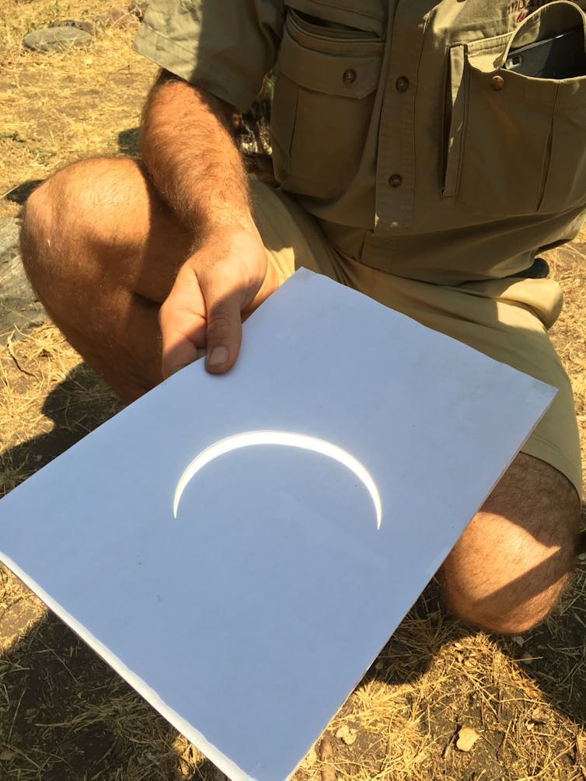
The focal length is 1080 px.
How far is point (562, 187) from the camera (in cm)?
119.4
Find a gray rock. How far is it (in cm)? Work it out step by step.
Pixel: (56, 39)
Edge pixels: (22, 40), (91, 36)
Apparent size = sqrt((91 - 22)^2 + (40 - 36)^2) = 69 px
True size ≈ 16.8 cm
Distance = focal length * true size / apparent size = 1080 * 16.8 / 69 = 263.0 cm
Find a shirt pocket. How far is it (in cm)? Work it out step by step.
Pixel: (322, 104)
Edge pixels: (312, 194), (330, 26)
Apparent size = sqrt((330 - 312)^2 + (194 - 26)^2) = 169 px
True size ≈ 19.6 cm
Distance = focal length * true size / apparent size = 1080 * 19.6 / 169 = 125.3 cm
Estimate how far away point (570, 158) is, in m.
1.177
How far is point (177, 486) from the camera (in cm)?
88.7
